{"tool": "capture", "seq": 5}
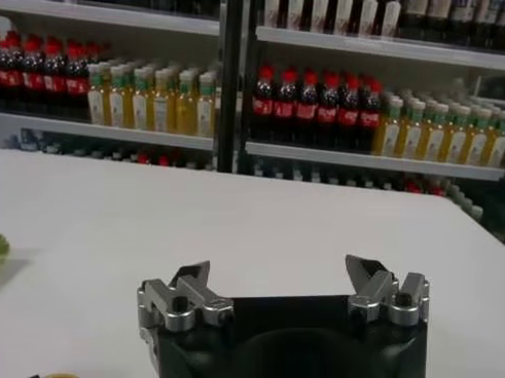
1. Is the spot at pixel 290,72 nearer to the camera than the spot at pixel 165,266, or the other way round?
The spot at pixel 165,266 is the nearer one.
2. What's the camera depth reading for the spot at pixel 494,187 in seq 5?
About 114.2 cm from the camera.
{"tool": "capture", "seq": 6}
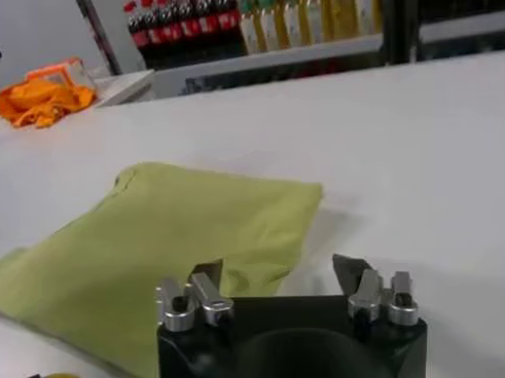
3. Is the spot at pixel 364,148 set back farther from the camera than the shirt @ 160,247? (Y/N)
Y
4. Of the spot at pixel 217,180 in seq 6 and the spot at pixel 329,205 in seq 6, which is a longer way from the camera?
Farther: the spot at pixel 217,180 in seq 6
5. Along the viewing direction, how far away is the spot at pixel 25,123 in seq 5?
116.5 cm, roughly.
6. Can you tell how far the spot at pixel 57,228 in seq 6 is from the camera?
Approximately 40.9 cm.
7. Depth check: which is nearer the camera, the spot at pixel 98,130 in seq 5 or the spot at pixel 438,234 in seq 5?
It's the spot at pixel 438,234 in seq 5.
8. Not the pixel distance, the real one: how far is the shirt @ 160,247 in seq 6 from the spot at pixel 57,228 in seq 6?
About 18.0 cm.
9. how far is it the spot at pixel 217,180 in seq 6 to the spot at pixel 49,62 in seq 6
My estimate is 238.4 cm.
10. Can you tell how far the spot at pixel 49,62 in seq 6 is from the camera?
I'd say 222.9 cm.
